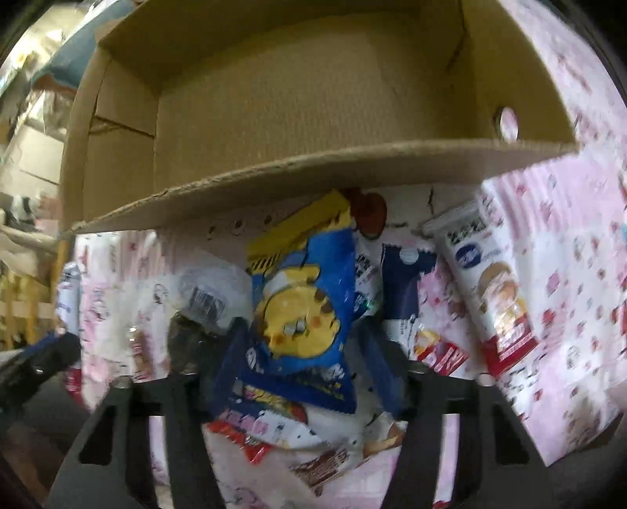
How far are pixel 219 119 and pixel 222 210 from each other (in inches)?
3.35

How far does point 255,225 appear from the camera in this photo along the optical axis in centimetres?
16.5

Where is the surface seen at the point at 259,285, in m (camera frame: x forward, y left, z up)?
(0.119, 0.022, -0.012)

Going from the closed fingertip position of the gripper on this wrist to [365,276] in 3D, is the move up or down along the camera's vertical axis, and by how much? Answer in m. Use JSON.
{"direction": "up", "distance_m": 0.028}

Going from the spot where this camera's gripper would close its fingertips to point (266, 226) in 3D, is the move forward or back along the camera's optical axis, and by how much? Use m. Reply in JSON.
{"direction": "forward", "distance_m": 0.034}

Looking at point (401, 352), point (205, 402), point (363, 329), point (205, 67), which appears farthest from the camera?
point (205, 67)

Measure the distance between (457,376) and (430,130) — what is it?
0.160m

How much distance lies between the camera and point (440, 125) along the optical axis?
0.129 m

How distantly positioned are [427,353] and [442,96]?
0.176 metres

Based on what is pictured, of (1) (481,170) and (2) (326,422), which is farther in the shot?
(2) (326,422)

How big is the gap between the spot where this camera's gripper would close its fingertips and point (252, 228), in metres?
0.079

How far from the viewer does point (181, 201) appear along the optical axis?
0.089 m

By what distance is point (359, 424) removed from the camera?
0.122 m

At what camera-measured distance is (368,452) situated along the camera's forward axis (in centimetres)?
10.1

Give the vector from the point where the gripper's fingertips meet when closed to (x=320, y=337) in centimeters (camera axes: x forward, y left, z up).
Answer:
(-2.9, -0.6, 0.4)

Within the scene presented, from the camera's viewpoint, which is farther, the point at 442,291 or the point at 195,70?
the point at 195,70

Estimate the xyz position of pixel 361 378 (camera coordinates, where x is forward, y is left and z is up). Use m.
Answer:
(0.129, -0.034, -0.070)

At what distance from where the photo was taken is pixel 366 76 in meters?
0.138

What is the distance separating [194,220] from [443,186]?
0.188m

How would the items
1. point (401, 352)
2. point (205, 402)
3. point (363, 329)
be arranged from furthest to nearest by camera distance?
1. point (363, 329)
2. point (401, 352)
3. point (205, 402)

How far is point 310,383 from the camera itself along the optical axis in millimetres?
119

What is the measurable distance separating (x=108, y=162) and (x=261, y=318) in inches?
7.01

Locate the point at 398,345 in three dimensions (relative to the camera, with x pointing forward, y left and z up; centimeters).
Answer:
(9.0, -3.9, -3.5)

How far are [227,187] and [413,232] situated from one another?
0.364ft

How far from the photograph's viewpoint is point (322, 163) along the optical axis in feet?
0.213

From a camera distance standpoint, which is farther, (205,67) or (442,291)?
(205,67)

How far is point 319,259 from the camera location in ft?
0.350
